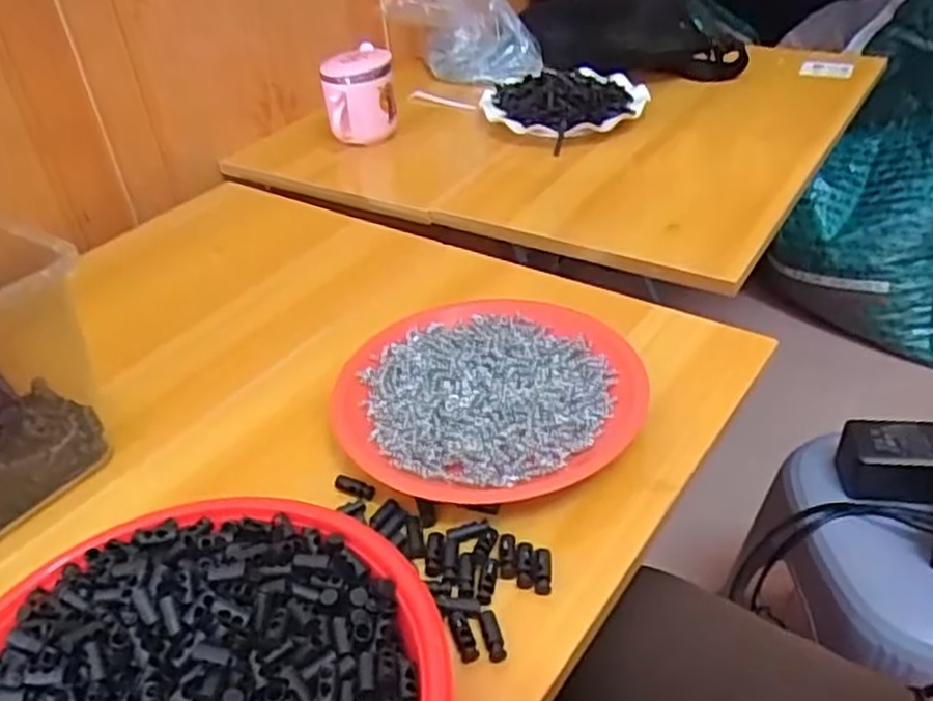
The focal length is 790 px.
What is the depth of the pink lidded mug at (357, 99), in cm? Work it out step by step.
Opposite edges: (363, 41), (363, 145)
Actual size: about 11.8 cm
Apparent size = 145 - 41 = 104 px
Depth = focal length * actual size / apparent size = 790 * 11.8 / 104 = 89.6 cm
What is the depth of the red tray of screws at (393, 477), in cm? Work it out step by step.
Opposite edges: (329, 404), (649, 404)
Actual size: about 20.7 cm
Apparent size = 649 - 329 = 320 px
Depth = focal length * actual size / apparent size = 790 * 20.7 / 320 = 51.1 cm
